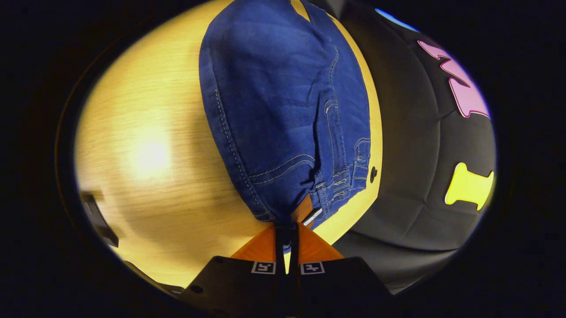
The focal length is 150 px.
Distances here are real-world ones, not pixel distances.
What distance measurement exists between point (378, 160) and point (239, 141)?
18.76 inches

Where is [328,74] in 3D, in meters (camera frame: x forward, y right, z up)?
(0.166, 0.068, 0.150)

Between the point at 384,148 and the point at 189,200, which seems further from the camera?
the point at 384,148

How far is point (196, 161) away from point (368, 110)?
36.0 centimetres

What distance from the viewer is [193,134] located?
87mm

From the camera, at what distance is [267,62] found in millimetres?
104

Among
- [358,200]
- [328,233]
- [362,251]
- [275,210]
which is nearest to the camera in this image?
[275,210]

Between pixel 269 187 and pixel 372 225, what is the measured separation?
2.118 feet

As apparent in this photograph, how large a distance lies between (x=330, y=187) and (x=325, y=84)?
6.36 inches

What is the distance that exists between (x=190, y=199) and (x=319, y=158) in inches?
5.36

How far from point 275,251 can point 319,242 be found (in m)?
0.035

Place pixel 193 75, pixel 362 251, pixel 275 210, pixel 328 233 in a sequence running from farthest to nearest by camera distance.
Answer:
pixel 362 251 → pixel 328 233 → pixel 275 210 → pixel 193 75

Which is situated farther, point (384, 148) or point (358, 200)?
point (384, 148)

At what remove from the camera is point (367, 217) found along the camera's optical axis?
53.0 cm

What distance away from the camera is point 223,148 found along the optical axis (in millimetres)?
98

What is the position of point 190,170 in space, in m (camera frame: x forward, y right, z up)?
(0.088, -0.069, -0.007)

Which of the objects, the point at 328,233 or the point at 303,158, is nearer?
the point at 303,158

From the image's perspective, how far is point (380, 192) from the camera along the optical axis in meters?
0.478

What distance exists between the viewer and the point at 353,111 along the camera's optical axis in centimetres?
22.2

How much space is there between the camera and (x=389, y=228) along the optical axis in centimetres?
41.8

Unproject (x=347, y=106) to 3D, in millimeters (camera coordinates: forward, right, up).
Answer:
(206, 108, 108)

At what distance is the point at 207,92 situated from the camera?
0.080m

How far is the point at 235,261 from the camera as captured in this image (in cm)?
5.9
